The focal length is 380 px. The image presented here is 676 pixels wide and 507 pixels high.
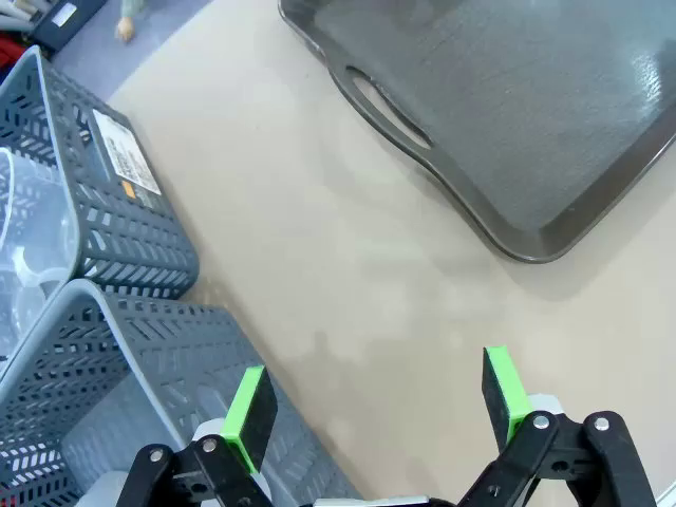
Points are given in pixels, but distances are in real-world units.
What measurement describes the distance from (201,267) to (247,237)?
4.6 centimetres

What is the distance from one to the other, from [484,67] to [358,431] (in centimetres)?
27.0

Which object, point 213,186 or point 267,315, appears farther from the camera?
point 213,186

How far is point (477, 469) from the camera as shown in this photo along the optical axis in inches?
8.64

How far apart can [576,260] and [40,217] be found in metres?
0.499

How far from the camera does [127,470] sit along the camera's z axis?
27.5cm

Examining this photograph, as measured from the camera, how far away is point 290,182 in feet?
0.882

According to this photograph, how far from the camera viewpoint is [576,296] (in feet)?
0.710

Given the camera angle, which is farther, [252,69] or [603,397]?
[252,69]

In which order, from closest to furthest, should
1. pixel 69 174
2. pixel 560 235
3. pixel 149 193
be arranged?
1. pixel 69 174
2. pixel 560 235
3. pixel 149 193

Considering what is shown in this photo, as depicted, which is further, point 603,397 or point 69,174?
point 603,397

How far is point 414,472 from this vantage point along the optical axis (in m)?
0.229

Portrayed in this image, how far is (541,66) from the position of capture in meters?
0.228

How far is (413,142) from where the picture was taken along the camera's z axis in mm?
221

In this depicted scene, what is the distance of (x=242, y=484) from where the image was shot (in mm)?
81

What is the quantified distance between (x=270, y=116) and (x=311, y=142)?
0.042 meters

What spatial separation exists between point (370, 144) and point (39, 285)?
14.10 inches

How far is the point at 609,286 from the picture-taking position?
0.211m

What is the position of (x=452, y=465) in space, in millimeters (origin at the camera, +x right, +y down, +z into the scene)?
(75, 137, 224)

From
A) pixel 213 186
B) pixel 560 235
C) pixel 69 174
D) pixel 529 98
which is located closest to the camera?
pixel 69 174

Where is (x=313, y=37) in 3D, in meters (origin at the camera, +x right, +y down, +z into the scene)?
(-0.020, -0.164, 0.250)

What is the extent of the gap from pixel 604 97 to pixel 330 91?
208 mm

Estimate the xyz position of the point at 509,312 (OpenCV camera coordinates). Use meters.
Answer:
(0.107, 0.033, 0.226)
